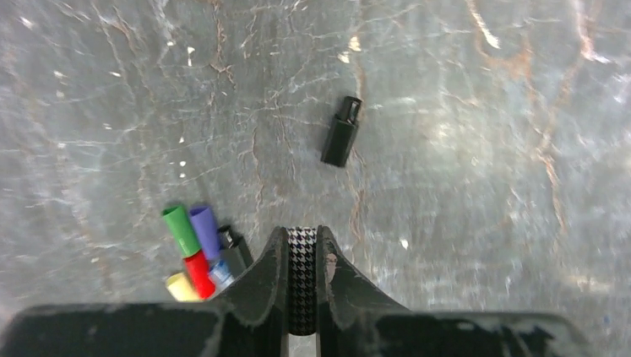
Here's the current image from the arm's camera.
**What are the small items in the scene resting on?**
The small items are resting on a grey surface with brownish, vein-like markings.

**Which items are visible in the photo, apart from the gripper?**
Small black objects and green, purple, red, yellow and blue pieces.

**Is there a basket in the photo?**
No, there is no basket in the photo.

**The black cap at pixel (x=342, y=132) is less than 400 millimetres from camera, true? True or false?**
True

